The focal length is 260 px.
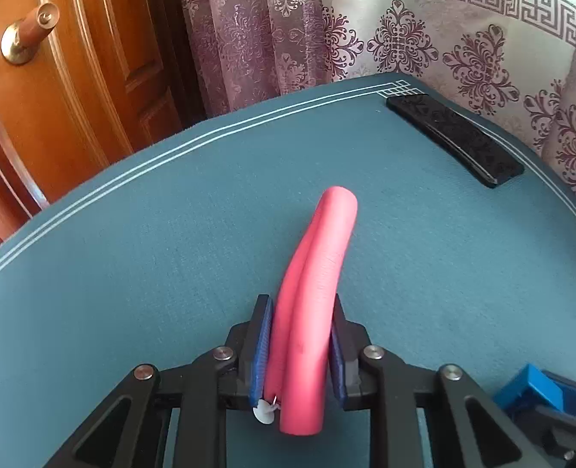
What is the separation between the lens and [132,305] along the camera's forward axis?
138mm

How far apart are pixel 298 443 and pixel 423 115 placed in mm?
300

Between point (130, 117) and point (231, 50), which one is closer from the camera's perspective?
point (231, 50)

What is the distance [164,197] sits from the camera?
19.5cm

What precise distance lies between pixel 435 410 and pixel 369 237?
0.111 meters

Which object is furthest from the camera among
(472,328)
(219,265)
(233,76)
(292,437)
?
(233,76)

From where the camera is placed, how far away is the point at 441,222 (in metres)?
0.158

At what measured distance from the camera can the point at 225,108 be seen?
476 millimetres

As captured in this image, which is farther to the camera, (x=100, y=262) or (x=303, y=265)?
(x=100, y=262)

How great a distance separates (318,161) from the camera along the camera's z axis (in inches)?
8.08

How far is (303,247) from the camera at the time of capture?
122 mm

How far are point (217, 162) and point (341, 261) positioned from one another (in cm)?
15.3

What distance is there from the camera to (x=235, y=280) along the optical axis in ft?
0.478

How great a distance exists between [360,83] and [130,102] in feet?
1.429

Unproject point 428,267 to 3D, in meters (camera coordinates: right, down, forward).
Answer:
(0.083, 0.020, 0.138)

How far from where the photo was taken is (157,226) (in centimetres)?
17.6

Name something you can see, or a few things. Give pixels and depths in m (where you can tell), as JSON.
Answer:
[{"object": "folded pink foam roll", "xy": [323, 268], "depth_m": 0.105}, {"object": "blue brick", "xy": [529, 393]}]

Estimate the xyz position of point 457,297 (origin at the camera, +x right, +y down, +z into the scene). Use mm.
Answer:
(96, 36, 124)
